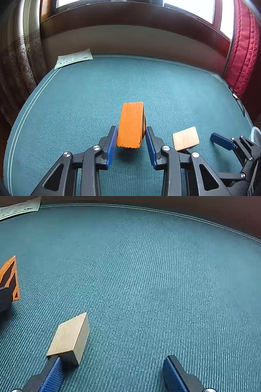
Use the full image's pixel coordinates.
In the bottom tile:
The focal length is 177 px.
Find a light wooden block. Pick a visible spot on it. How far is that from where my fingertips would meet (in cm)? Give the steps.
Where the fingertips would meet: at (116, 360), depth ≈ 12.9 cm
Light wooden block: at (71, 336), depth ≈ 11.5 cm
Ahead = object depth - fingertip depth = 11.5 - 12.9 = -1.4 cm
Right of the fingertips ≈ -3.0 cm
Down from the fingertips ≈ -2.0 cm
Total distance = √(ahead² + right² + down²) = √((-1.4)² + (-3.0)² + (-2.0)²) = 3.9 cm
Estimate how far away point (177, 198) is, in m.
0.339
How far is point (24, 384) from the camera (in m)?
0.112
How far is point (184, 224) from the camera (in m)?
0.278
